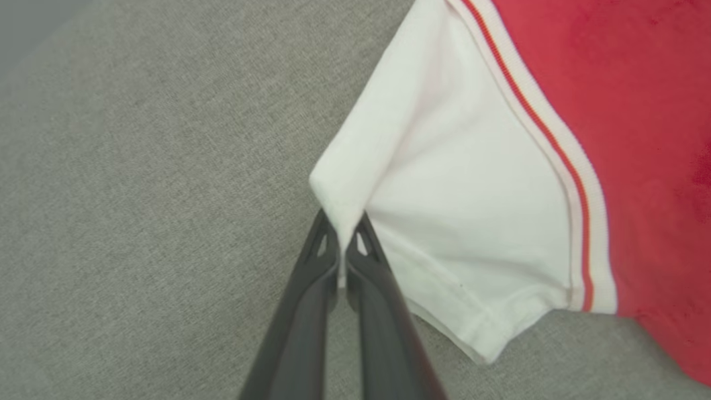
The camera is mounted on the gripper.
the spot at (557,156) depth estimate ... 6 in.
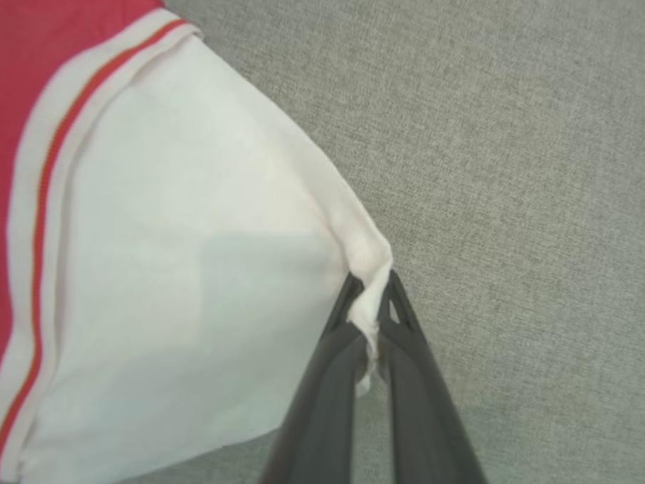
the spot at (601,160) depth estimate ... 6 in.
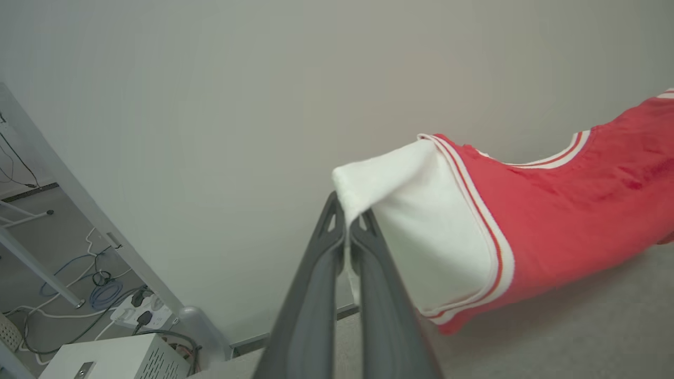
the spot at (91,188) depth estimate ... 13 in.
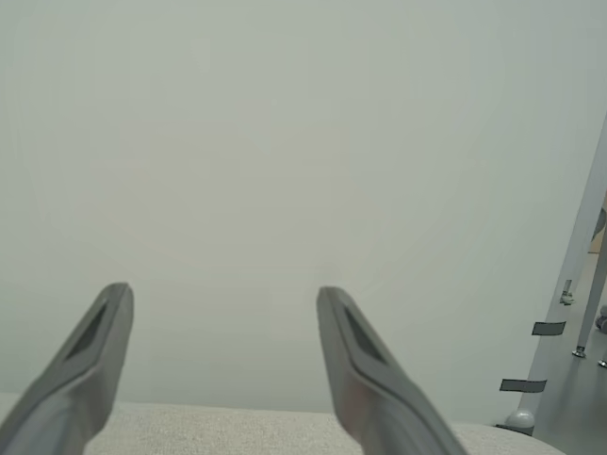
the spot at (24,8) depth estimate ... 20 in.
